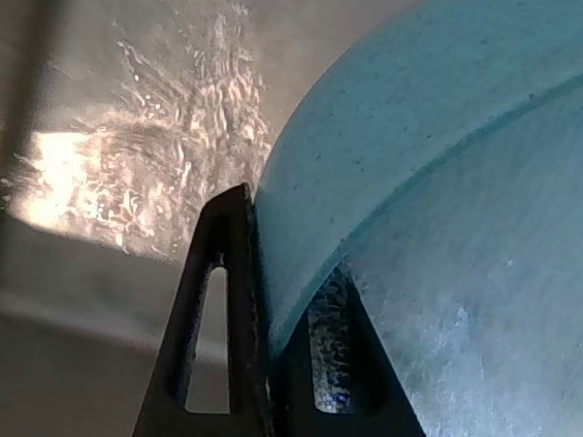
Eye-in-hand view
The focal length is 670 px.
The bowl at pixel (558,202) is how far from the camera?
approx. 14.8 cm
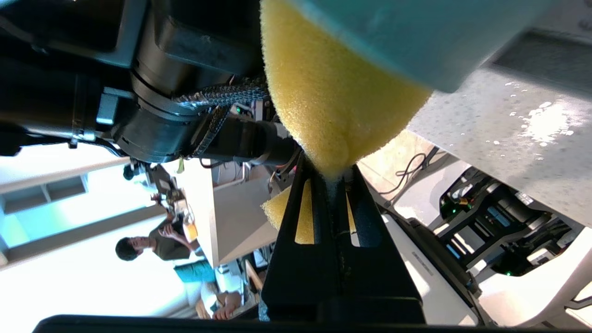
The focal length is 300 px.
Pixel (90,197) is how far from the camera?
approx. 441.5 cm
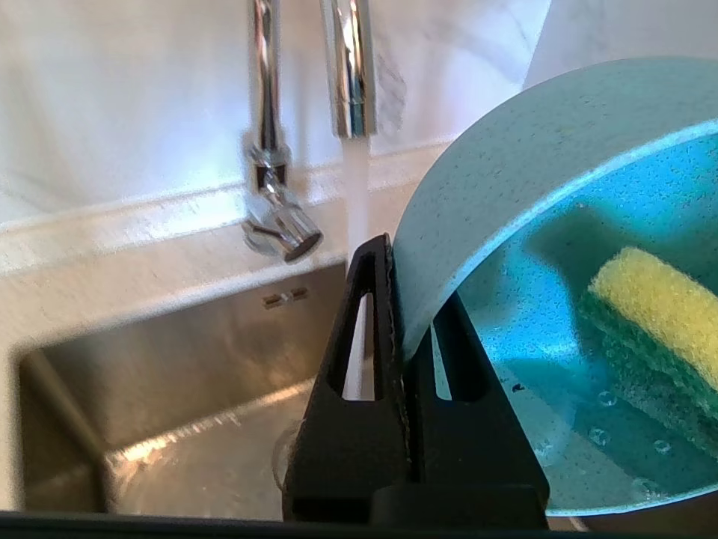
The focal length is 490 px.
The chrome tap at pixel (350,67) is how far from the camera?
approx. 24.7 cm
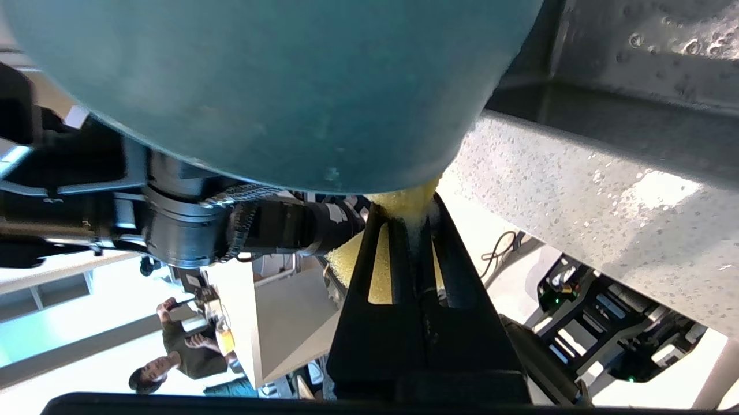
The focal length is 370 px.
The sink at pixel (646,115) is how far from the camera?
approx. 36.1 cm
